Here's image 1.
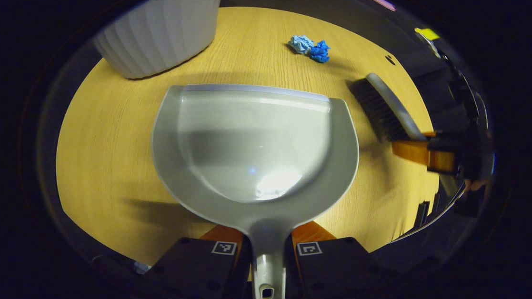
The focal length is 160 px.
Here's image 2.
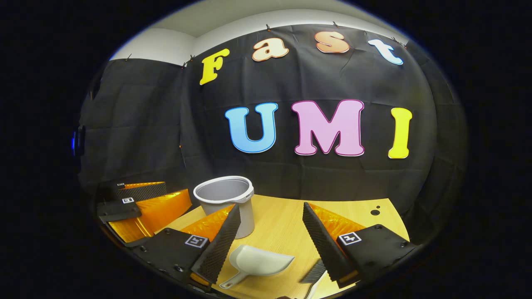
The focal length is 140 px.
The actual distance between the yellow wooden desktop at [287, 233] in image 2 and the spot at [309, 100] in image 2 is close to 699 mm.
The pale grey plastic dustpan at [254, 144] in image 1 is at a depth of 157 mm.
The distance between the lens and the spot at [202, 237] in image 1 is 83 mm.
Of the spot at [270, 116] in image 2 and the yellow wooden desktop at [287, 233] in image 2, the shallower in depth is the yellow wooden desktop at [287, 233] in image 2.
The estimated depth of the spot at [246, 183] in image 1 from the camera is 146 mm.
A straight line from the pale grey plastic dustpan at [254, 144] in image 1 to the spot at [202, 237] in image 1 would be 110 mm long.
